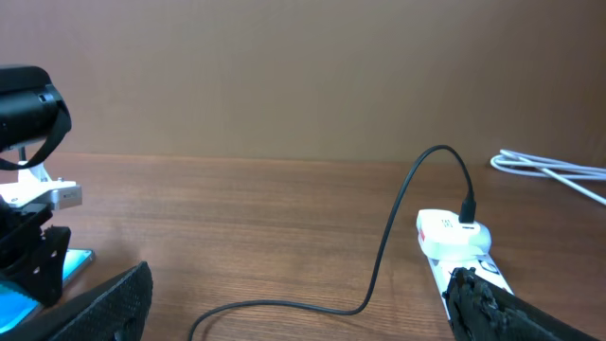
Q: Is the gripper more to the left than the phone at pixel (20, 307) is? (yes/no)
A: No.
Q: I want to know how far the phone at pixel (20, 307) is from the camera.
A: 30.4 cm.
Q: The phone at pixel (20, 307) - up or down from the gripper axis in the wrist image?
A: Down.
